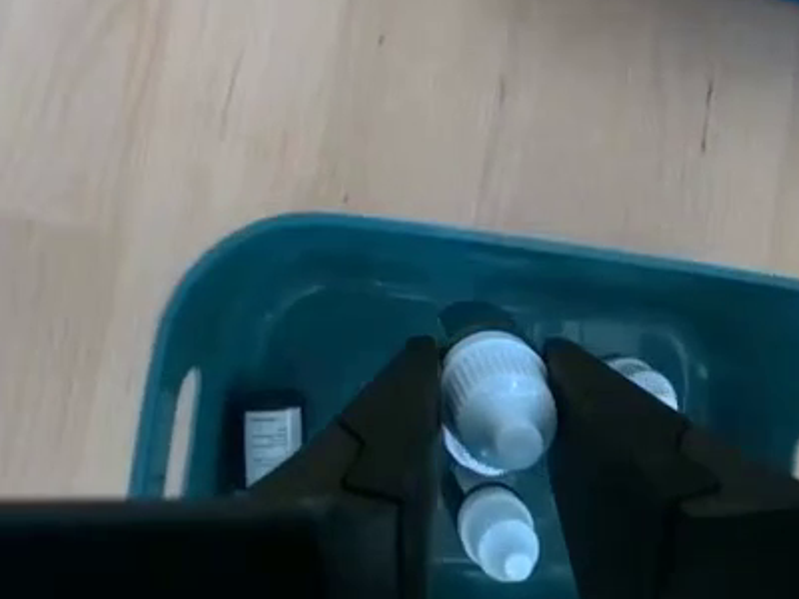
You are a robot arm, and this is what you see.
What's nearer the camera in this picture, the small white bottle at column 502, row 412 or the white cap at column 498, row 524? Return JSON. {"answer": "small white bottle"}
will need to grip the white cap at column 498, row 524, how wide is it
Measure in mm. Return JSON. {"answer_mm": 17}
